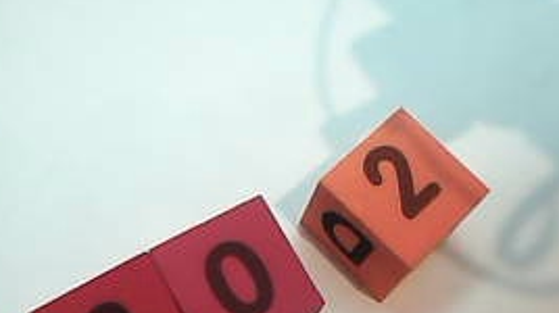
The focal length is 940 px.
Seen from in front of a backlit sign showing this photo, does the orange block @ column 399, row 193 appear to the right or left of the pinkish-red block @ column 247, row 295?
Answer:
right
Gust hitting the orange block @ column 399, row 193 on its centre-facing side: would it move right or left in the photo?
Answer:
right
